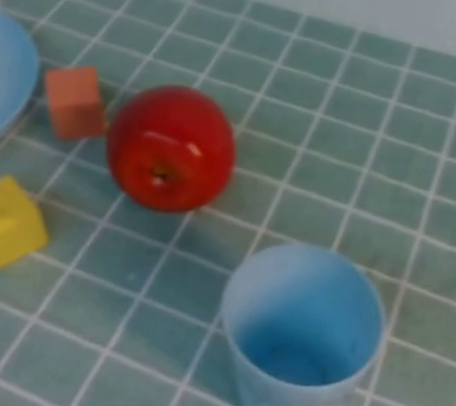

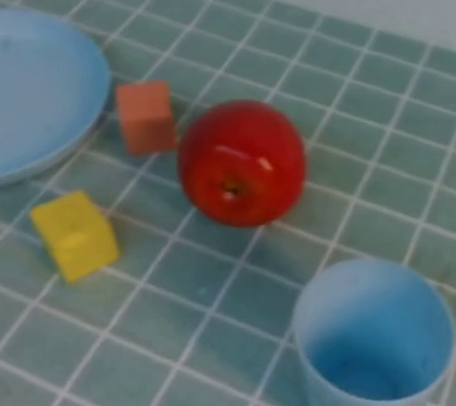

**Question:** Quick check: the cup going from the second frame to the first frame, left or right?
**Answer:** left

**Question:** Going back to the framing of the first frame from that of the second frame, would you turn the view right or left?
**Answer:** right

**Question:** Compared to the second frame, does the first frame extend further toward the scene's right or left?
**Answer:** right

